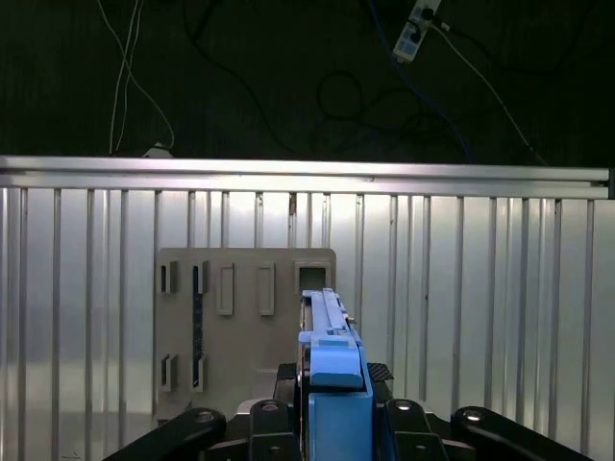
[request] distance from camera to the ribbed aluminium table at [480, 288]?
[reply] ~0.451 meters
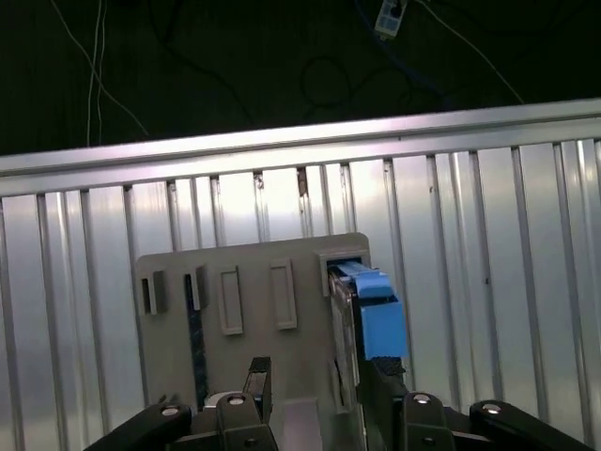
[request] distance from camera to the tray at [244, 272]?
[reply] ~0.328 meters
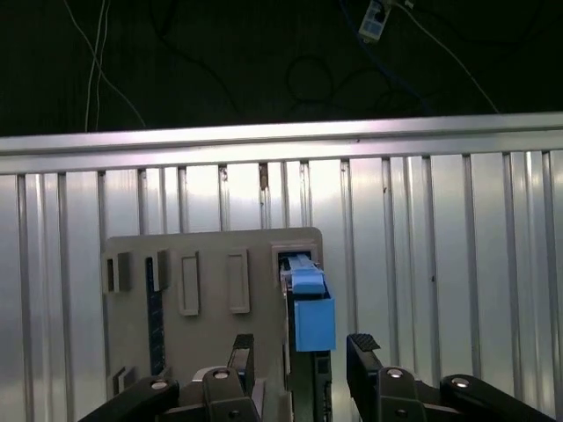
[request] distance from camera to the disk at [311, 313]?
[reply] ~0.180 meters
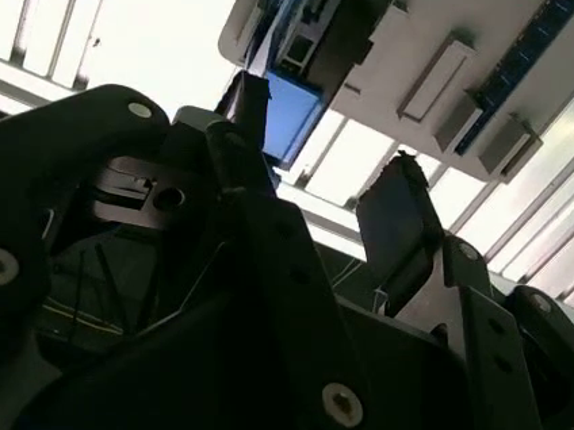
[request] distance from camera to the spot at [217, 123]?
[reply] ~0.117 meters
